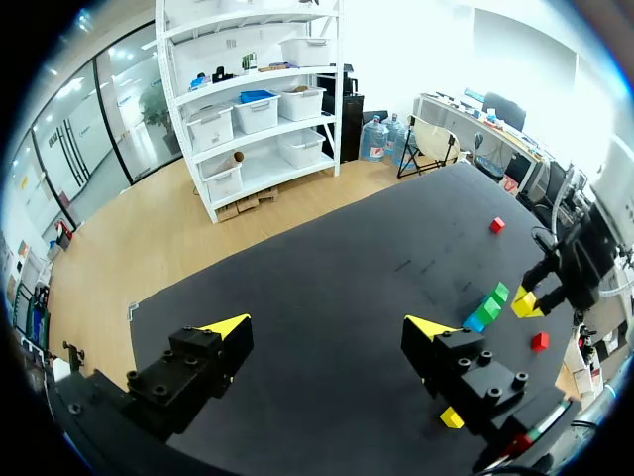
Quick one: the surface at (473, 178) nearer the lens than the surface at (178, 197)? Yes.
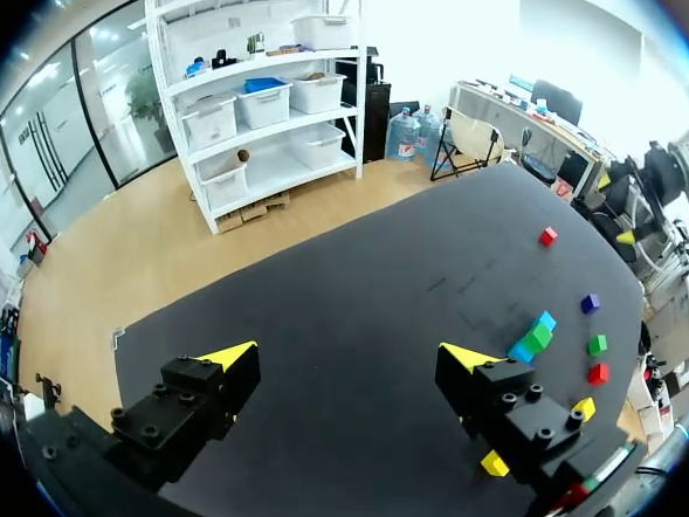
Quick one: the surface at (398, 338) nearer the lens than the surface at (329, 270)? Yes.
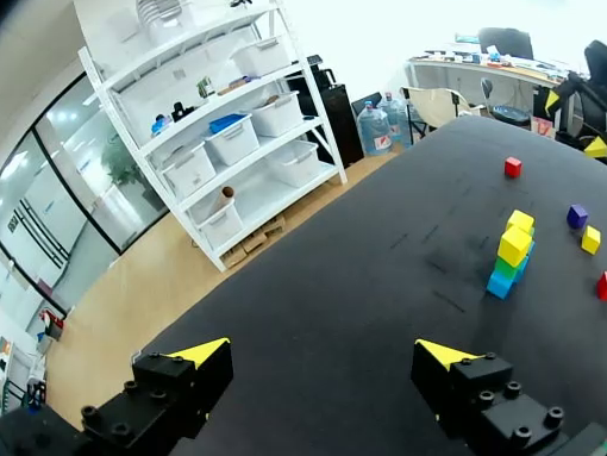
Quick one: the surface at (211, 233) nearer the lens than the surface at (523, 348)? No.
